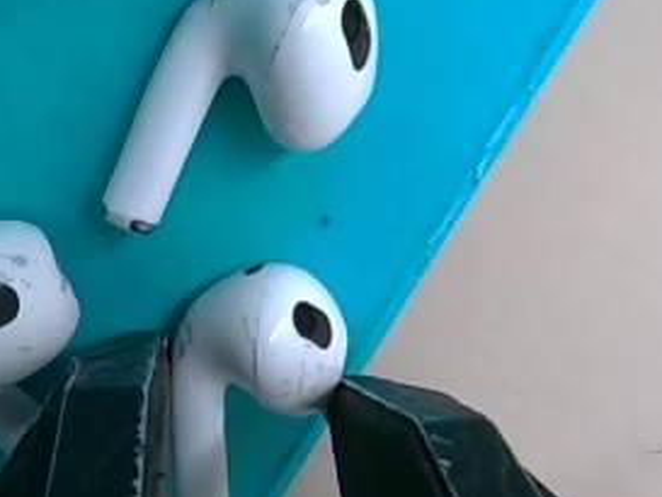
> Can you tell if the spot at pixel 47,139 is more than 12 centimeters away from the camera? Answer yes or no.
no
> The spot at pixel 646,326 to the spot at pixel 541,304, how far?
approx. 1.9 centimeters
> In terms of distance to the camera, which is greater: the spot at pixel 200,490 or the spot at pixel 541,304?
the spot at pixel 541,304
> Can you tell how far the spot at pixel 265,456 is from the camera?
approx. 11.3 centimeters
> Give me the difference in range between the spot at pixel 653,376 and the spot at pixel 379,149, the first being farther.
approx. 3.4 centimeters
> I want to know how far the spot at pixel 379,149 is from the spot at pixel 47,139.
approx. 3.6 centimeters
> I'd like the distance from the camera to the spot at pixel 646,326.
approx. 13.7 centimeters
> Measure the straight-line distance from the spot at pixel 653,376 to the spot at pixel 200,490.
approx. 7.1 centimeters
